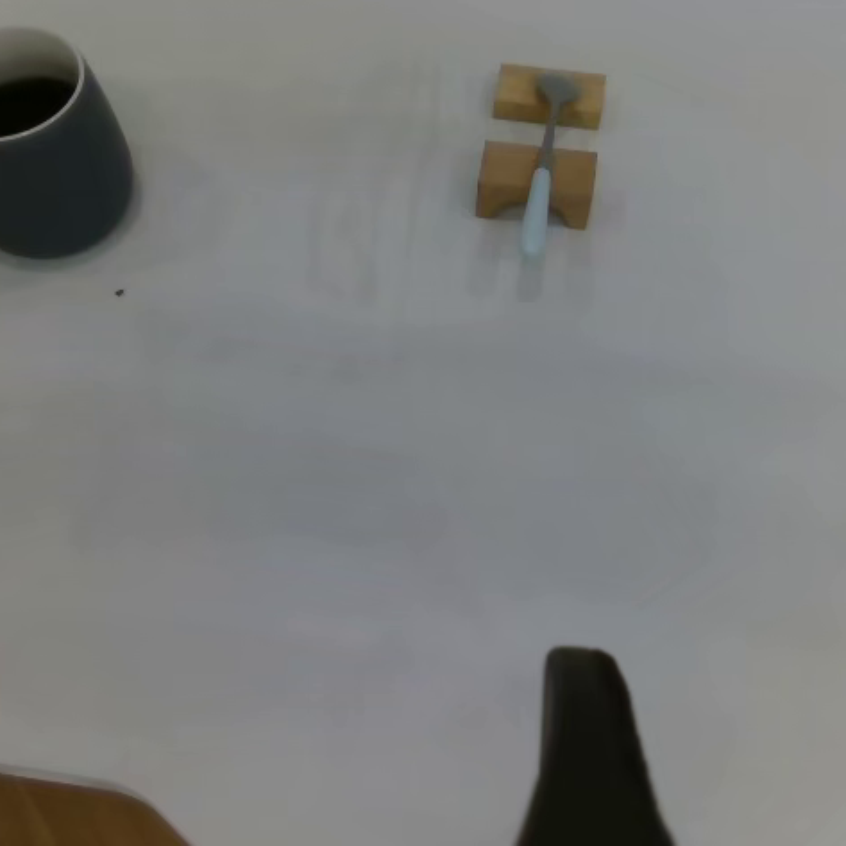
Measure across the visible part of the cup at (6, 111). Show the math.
True size ~ 10.8 cm
Edges: (5, 29), (8, 251)
Apparent size = sqrt((8 - 5)**2 + (251 - 29)**2) = 222 px
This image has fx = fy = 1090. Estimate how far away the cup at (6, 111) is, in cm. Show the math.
Depth = focal length * true size / apparent size = 1090 * 10.8 / 222 = 53.0 cm
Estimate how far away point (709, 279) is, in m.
0.573
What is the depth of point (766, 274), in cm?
57.6
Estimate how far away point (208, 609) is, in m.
0.483
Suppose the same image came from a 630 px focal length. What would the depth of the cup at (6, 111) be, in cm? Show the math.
Depth = focal length * true size / apparent size = 630 * 10.8 / 222 = 30.6 cm
